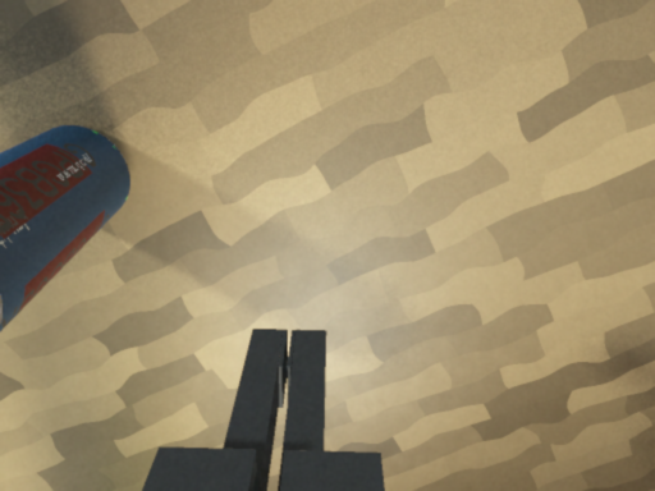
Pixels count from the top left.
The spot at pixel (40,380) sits 34.3 cm from the camera.
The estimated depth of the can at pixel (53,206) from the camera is 20.4 cm.
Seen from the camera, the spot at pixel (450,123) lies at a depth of 27.4 cm.
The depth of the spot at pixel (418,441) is 36.9 cm.
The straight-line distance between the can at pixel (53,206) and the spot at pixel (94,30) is 10.2 cm.
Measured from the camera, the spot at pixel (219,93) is 26.6 cm away.
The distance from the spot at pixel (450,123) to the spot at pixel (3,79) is 22.9 cm.
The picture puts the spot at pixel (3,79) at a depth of 26.2 cm.
